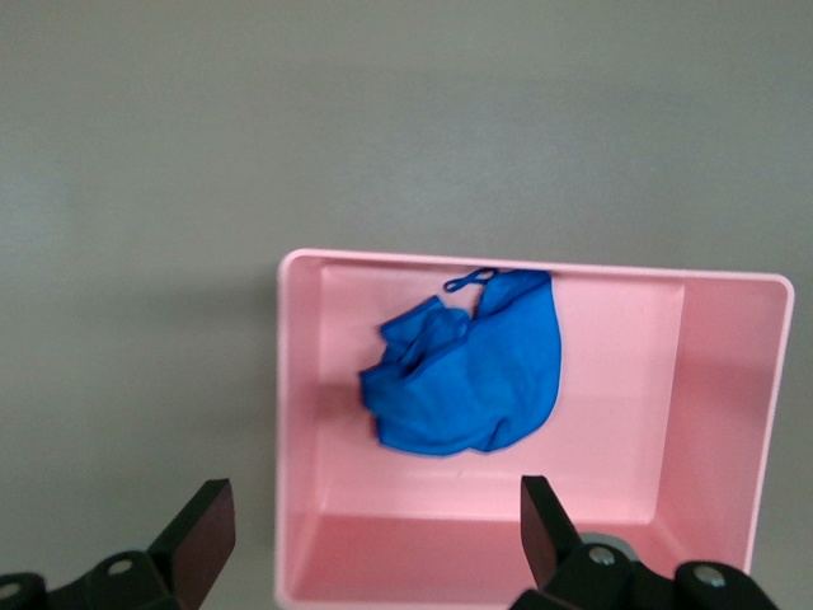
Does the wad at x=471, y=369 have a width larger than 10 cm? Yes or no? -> Yes
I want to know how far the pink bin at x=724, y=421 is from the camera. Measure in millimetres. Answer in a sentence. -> In this image, the depth of the pink bin at x=724, y=421 is roughly 360 mm.
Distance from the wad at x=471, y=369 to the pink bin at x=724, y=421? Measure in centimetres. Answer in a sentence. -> The pink bin at x=724, y=421 and the wad at x=471, y=369 sit about 19.0 cm from each other.
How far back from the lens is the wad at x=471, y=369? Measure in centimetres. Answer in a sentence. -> The distance from the camera to the wad at x=471, y=369 is 37.3 cm.
